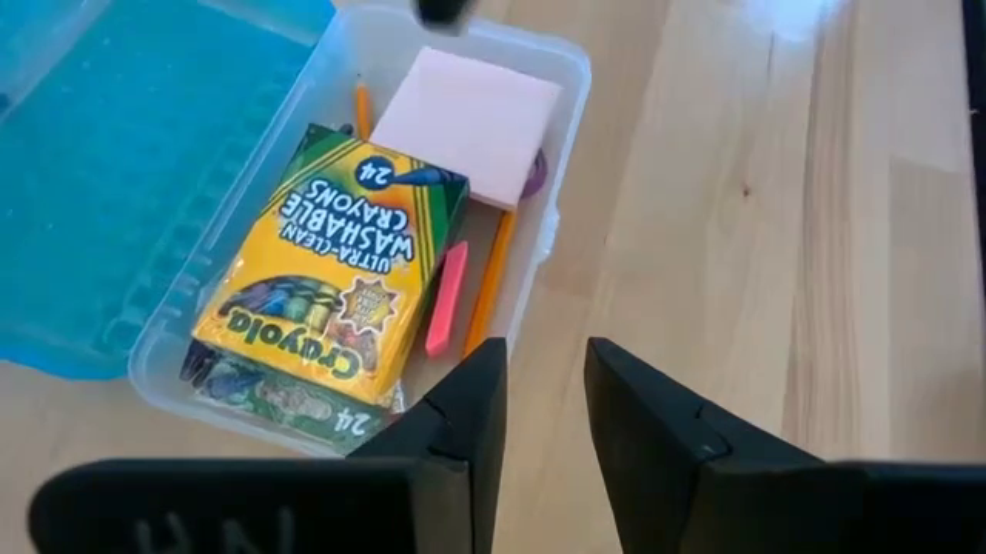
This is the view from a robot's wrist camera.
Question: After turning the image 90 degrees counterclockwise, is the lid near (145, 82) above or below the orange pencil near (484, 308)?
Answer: below

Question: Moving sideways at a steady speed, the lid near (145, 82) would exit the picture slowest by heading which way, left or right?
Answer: right

